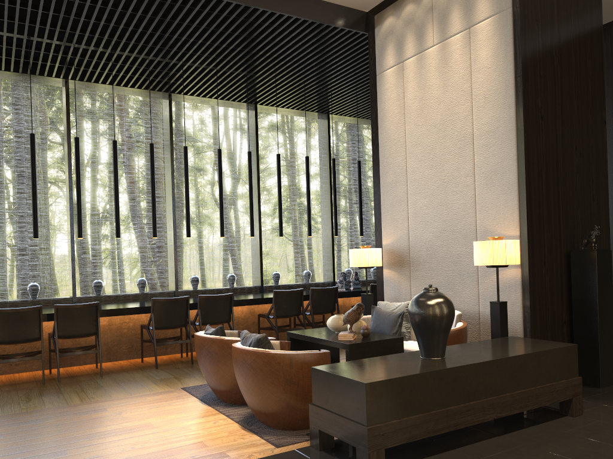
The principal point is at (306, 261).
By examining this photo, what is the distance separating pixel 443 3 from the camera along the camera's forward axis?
536 centimetres

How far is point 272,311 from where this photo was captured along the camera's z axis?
7.91 m

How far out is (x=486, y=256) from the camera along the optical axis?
4430 mm

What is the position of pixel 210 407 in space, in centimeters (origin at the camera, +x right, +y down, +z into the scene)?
(-81, 123, 445)

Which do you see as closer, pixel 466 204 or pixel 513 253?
pixel 513 253

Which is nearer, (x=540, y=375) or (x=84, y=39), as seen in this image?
(x=540, y=375)

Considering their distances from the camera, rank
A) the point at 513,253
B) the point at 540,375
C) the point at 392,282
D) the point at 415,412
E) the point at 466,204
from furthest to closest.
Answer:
1. the point at 392,282
2. the point at 466,204
3. the point at 513,253
4. the point at 540,375
5. the point at 415,412

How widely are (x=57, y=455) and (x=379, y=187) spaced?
4389 mm

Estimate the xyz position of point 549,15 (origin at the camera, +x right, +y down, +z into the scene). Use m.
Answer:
(2.19, -2.22, 4.79)

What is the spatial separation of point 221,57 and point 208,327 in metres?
3.99

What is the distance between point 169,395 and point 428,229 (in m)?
3.10

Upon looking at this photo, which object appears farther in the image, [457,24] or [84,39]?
[84,39]

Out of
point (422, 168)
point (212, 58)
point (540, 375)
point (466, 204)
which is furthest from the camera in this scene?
point (212, 58)

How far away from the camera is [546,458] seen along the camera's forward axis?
3.08 meters

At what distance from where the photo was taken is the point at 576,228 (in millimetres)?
4941

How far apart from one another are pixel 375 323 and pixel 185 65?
14.6 feet

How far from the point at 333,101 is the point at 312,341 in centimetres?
563

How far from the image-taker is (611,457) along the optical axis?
305 cm

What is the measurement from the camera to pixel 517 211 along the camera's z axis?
4.69 metres

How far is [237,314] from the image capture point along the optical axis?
7.63 m

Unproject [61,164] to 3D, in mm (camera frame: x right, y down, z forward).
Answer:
(-3523, -1388, 7635)

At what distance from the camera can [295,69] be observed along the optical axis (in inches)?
298

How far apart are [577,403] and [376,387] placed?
1.85 meters
